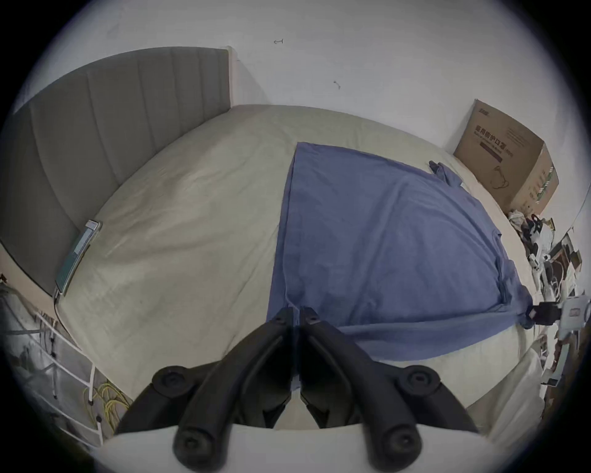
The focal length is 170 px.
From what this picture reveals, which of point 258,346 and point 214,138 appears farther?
point 214,138

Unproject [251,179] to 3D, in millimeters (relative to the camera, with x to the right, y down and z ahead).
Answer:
(-77, -100, 288)

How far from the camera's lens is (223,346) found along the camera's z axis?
0.430 ft

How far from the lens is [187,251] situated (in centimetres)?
19.0

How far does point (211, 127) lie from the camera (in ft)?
1.631

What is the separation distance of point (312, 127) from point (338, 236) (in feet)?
1.531

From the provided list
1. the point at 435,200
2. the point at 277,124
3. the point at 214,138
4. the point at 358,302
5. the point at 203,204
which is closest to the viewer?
the point at 358,302

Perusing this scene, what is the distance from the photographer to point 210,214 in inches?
9.11

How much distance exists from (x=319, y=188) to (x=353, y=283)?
168 millimetres

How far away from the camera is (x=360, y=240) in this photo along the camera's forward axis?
0.223 m

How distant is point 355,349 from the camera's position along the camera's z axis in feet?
0.208

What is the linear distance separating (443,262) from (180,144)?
2.284ft

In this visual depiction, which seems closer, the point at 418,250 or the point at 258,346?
the point at 258,346

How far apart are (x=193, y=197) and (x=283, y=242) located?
6.85 inches

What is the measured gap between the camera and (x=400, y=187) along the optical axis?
32.7 centimetres

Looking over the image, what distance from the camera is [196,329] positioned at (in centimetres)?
13.7

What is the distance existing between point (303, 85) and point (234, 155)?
2.455ft

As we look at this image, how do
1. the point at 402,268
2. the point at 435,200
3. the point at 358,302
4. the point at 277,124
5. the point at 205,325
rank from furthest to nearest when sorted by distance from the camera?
the point at 277,124 > the point at 435,200 > the point at 402,268 > the point at 358,302 > the point at 205,325

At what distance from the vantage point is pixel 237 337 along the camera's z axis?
0.138 meters

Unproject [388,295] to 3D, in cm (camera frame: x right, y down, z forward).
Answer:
(10.8, 6.7, 17.8)

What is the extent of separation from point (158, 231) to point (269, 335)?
9.16 inches

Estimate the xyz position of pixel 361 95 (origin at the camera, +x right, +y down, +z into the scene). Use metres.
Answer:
(0.358, -0.773, 0.702)
